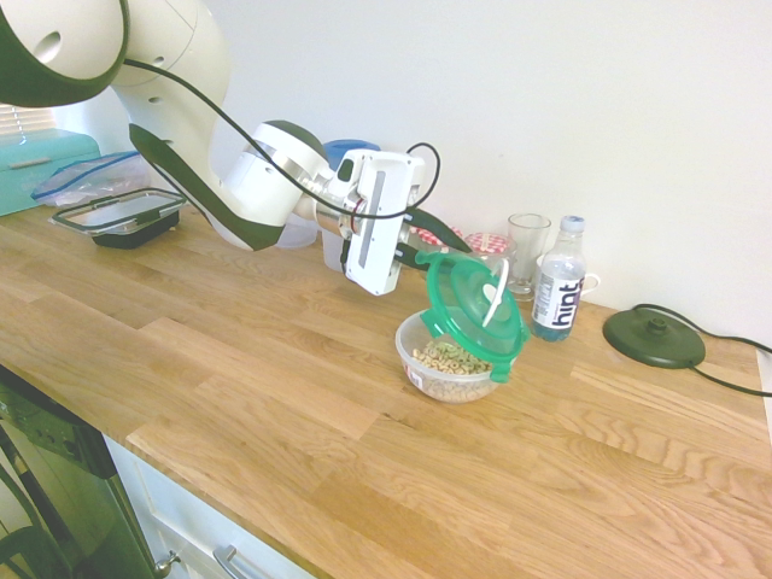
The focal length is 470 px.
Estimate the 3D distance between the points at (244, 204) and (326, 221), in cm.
12.3
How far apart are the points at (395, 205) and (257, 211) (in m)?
0.177
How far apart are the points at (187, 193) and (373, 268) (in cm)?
26.1
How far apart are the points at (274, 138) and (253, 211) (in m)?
0.098
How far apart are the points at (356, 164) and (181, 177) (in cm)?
22.9
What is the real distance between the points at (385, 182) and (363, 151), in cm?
5.5
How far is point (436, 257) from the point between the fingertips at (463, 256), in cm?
3.6
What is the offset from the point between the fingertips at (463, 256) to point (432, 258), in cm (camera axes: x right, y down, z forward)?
-3.9, 0.2, 1.4
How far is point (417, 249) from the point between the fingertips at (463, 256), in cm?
6.3
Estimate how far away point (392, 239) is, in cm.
63.7
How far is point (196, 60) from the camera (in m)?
0.402
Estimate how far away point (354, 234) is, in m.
0.671
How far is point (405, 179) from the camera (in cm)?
60.2
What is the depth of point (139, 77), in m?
0.386
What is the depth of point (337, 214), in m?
0.647
